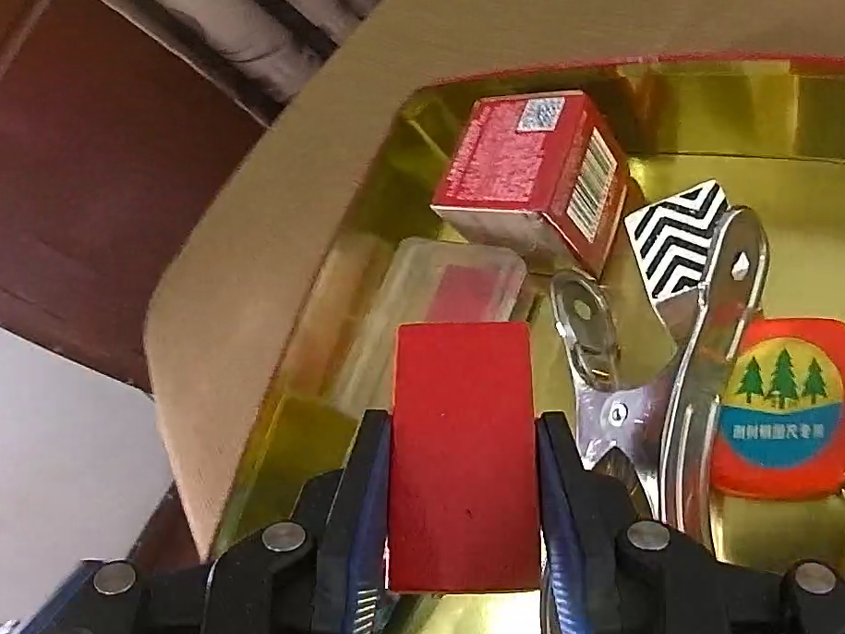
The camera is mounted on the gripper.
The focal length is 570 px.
The zigzag block near (682, 233) is how far from the orange tape measure near (788, 404)? No need to be exact. Don't use digits.
Answer:
five centimetres
The red block near (462, 450) is how far from the metal clip near (705, 376)? No need to be exact. Don't use digits.
Answer:
six centimetres
The red box near (529, 173) is how far from the tray near (815, 136)? No need to be exact. Don't use digits.
Answer:
eight centimetres
Out of the red box near (529, 173) and the orange tape measure near (788, 404), which one is the farther away?
Answer:
the red box
